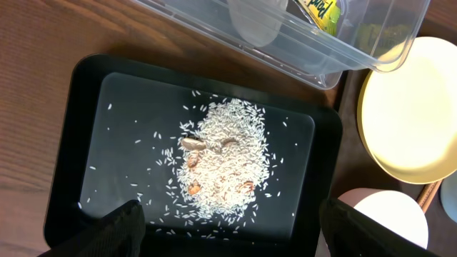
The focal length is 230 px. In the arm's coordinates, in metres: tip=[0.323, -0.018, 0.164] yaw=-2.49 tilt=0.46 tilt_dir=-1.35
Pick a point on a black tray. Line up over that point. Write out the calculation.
Black tray: pixel (145, 89)
Spot straight below the gripper: (199, 153)
Offset right in the picture ≈ -0.058 m
Offset up in the picture ≈ 0.068 m
Picture right, in the arm's axes = (cos(yaw), sin(yaw)) = (cos(-2.49), sin(-2.49)) = (-0.795, -0.606)
Picture up, in the arm's axes = (-sin(yaw), cos(yaw)) = (0.606, -0.795)
Move = offset right × picture right + offset up × picture up = -0.058 × (-0.795, -0.606) + 0.068 × (0.606, -0.795) = (0.087, -0.019) m
Target = tip + move = (0.323, -0.018) + (0.087, -0.019) = (0.410, -0.037) m
Length of the move = √(0.087² + (-0.019)²) = 0.089 m
Lined up to begin with (within 0.02 m)? 0.089 ≥ 0.02, so no
